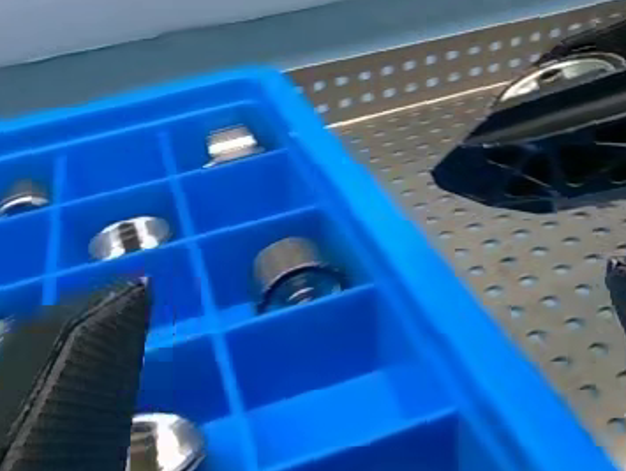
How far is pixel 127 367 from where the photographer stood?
95mm

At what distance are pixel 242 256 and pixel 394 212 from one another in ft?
0.234

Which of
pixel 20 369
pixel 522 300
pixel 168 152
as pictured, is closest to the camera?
pixel 20 369

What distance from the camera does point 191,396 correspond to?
0.715 ft

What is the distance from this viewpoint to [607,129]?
0.499ft

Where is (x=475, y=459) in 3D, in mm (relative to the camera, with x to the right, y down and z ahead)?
(39, 54, 169)

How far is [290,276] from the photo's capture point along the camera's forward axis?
0.787ft

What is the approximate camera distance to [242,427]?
183mm

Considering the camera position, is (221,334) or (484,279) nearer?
(221,334)

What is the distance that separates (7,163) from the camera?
0.323m

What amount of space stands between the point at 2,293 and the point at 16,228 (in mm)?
46

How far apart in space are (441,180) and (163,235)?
12.3cm

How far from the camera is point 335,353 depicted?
229 mm

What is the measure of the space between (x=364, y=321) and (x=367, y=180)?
4.9 centimetres

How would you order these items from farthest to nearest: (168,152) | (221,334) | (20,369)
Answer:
(168,152)
(221,334)
(20,369)

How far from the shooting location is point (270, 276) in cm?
24.2

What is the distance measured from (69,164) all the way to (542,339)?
227 mm

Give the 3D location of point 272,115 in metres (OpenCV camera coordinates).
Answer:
(-0.019, -0.057, 0.328)

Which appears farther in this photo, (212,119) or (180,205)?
(212,119)

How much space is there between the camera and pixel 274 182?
31.3 centimetres

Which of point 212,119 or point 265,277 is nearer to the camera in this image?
point 265,277

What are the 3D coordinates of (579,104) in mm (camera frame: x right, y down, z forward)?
(60, -29, 155)

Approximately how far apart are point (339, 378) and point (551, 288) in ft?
0.302
